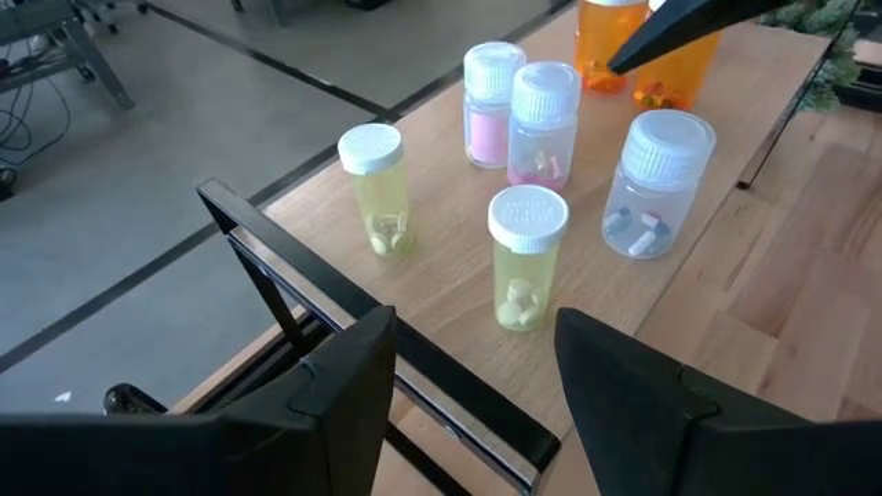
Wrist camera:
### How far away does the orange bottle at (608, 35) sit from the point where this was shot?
The photo places the orange bottle at (608, 35) at a depth of 11.0 inches.

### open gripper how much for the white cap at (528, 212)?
A grasp on the white cap at (528, 212) requires a jaw opening of about 1.0 inches.

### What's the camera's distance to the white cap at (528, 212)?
The depth at the white cap at (528, 212) is 5.9 inches.

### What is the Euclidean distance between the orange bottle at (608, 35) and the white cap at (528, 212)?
The vector from the orange bottle at (608, 35) to the white cap at (528, 212) has a length of 7.6 inches.

